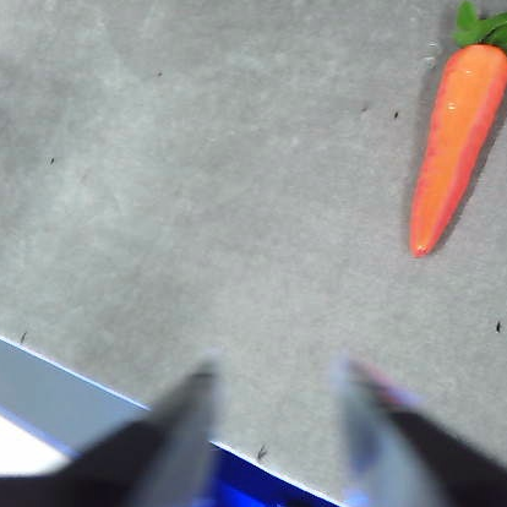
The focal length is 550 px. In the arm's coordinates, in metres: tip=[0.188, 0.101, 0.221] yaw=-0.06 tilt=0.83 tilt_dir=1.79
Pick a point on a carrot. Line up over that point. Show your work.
Carrot: at (475, 75)
Going straight down, the gripper lands at: (385, 451)
Error right in the picture: about 0.077 m
Error up in the picture: about 0.216 m
Picture right, in the arm's axes = (cos(yaw), sin(yaw)) = (cos(-0.06), sin(-0.06)) = (0.998, -0.060)
Picture up, in the arm's axes = (-sin(yaw), cos(yaw)) = (0.060, 0.998)
Move = error right * picture right + error up * picture up = 0.077 * (0.998, -0.060) + 0.216 * (0.060, 0.998) = (0.090, 0.211) m
New position = tip + move = (0.188, 0.101) + (0.090, 0.211) = (0.278, 0.312) m
Length of the move = sqrt(0.090^2 + 0.211^2) = 0.229 m
Lined up before moving (within 0.02 m)? 0.229 >= 0.02, so no
